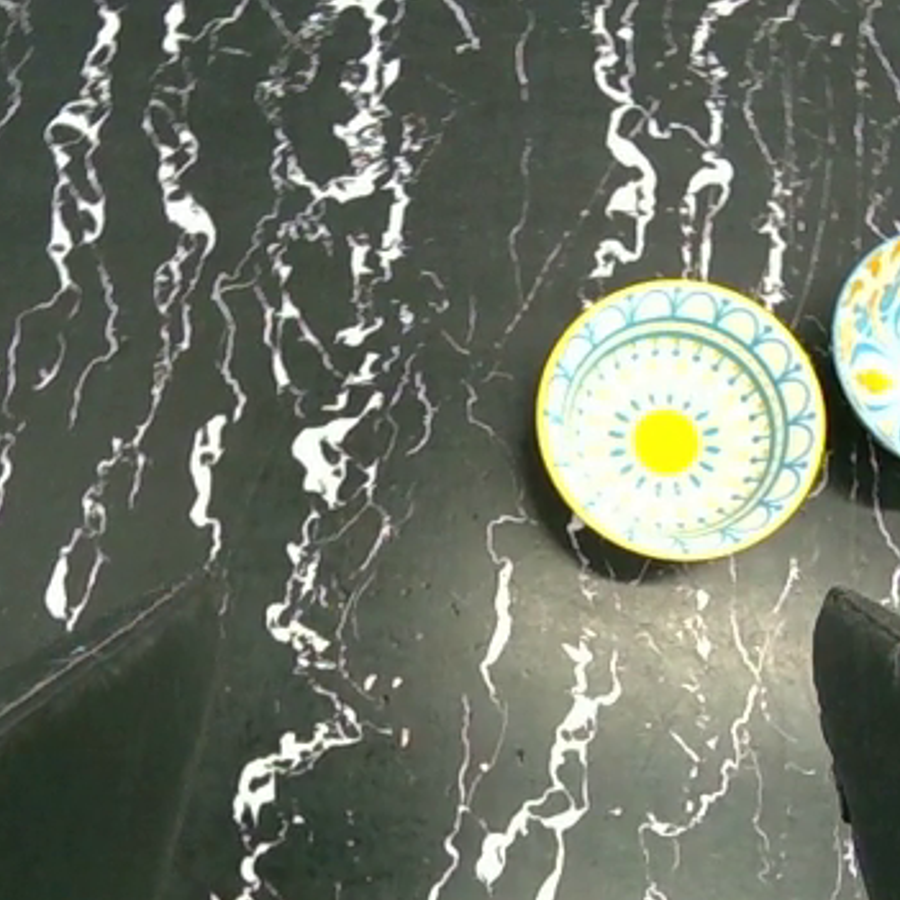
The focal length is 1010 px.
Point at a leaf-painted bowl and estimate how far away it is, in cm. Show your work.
Pixel: (678, 391)
Opposite edges: (578, 318), (781, 521)
Apparent size = √((781 − 578)² + (521 − 318)²) = 287 px
Real size ≈ 12.1 cm
Distance from the camera = focal length × real size / apparent size = 1010 × 12.1 / 287 = 42.6 cm
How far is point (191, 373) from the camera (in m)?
0.47
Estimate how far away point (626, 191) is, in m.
0.51
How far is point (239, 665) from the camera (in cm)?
44.4
